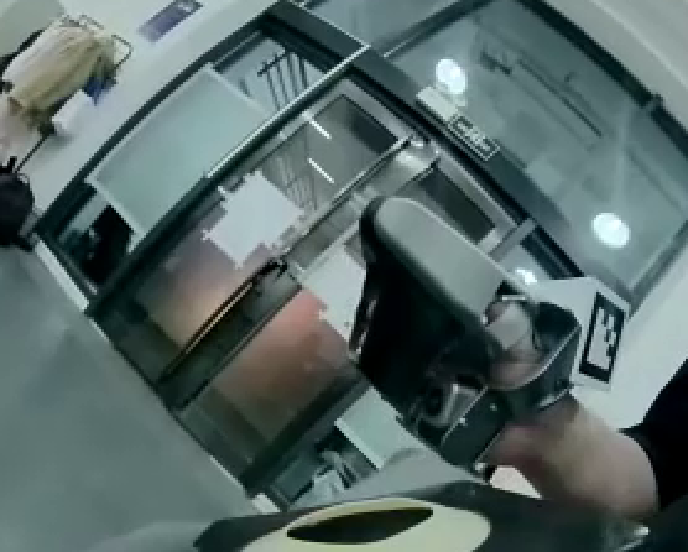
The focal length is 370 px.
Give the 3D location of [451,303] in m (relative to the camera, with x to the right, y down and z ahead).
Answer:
(0.053, 0.012, 0.186)

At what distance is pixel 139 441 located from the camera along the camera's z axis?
1.515m

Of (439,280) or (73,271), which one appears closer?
(439,280)

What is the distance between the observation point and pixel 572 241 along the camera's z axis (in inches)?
88.32

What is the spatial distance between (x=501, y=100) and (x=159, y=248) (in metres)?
2.635

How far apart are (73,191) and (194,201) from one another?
1045mm

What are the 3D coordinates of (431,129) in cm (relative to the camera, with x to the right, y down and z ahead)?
(55.4, -96.2, 250.3)

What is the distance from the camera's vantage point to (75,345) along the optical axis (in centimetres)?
180.2

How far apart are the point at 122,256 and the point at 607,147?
11.967ft

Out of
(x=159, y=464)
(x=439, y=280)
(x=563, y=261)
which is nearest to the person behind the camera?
(x=439, y=280)

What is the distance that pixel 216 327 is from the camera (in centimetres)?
221.5

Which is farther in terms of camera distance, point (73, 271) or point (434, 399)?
point (73, 271)

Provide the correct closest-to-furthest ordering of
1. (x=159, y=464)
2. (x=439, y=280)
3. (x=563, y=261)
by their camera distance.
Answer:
(x=439, y=280)
(x=159, y=464)
(x=563, y=261)

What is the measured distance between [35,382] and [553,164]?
3.336 metres

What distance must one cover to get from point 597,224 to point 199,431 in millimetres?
3069

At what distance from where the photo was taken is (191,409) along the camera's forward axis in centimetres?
208.8

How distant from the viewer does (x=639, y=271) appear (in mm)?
2439

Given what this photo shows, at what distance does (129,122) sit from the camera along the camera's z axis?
102.90 inches

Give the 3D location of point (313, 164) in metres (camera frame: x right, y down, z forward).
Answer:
(-0.192, -0.712, 2.491)

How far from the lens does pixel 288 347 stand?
2.168 metres

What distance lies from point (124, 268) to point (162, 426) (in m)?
1.074

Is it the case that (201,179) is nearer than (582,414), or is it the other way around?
(582,414)

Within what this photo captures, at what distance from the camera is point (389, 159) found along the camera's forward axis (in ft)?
8.094
